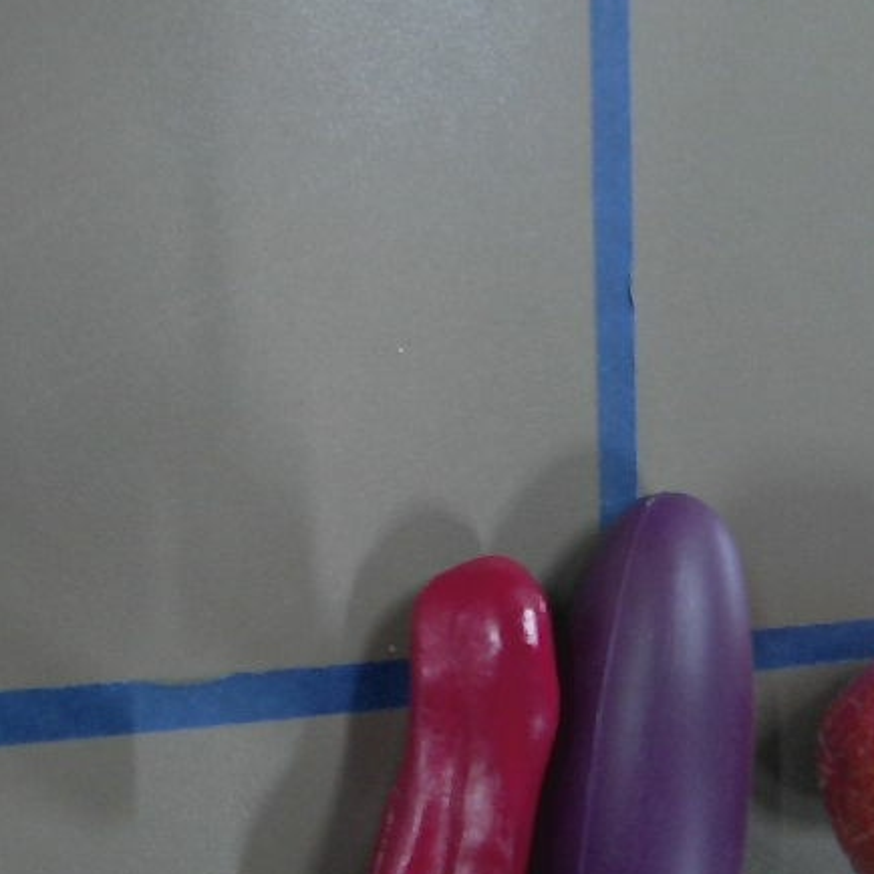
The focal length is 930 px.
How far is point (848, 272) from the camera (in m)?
0.23
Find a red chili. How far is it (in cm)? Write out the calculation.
Pixel: (484, 679)
Opposite edges: (409, 725), (550, 748)
Apparent span = √((550 - 409)² + (748 - 725)²) = 143 px
Physical span ≈ 2.6 cm
Distance = focal length · physical span / apparent span = 930 · 2.6 / 143 = 16.9 cm
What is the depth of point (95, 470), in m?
0.17
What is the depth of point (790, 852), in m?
0.22
